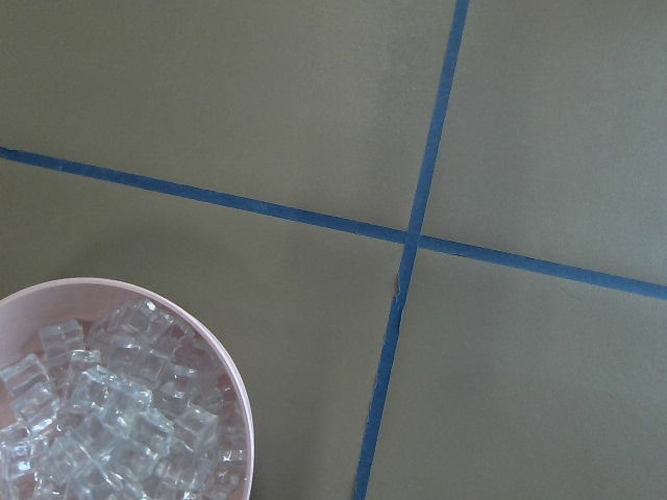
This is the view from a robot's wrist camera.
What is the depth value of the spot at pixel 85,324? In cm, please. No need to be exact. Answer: The z-distance from the camera to the spot at pixel 85,324 is 33 cm.
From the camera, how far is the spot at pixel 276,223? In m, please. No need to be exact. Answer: The spot at pixel 276,223 appears at a camera distance of 0.38 m.
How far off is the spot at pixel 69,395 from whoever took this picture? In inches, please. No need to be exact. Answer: The depth of the spot at pixel 69,395 is 13 in.
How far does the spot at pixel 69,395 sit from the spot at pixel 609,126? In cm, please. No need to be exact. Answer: The spot at pixel 69,395 lies at a distance from the spot at pixel 609,126 of about 44 cm.
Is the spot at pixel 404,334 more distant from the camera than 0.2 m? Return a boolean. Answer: true
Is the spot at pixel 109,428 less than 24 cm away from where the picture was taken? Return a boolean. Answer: false
